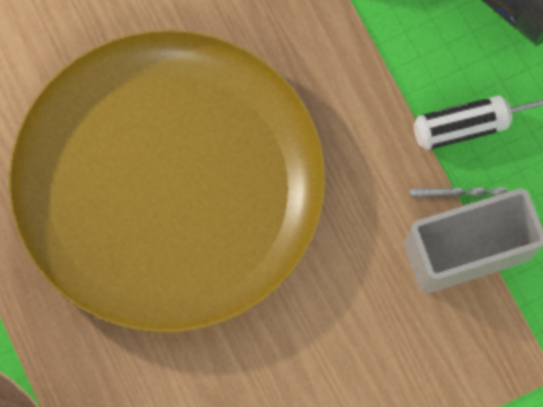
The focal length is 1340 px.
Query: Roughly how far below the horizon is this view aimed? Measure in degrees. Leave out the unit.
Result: 73
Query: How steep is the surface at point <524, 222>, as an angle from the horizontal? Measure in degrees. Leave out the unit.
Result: 88
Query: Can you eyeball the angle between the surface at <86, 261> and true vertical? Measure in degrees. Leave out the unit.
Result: 89
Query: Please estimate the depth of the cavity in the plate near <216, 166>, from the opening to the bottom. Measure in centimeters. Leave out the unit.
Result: 2.0
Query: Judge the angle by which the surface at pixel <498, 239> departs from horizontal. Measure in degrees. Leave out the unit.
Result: 0
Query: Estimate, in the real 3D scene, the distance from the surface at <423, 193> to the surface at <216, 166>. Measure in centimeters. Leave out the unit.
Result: 11.7
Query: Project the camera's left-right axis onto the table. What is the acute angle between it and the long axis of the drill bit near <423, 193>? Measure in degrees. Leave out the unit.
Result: 1
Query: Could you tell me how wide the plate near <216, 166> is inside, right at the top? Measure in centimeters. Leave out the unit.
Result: 17.2
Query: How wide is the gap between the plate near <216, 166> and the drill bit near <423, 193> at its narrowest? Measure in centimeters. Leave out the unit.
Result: 5.0
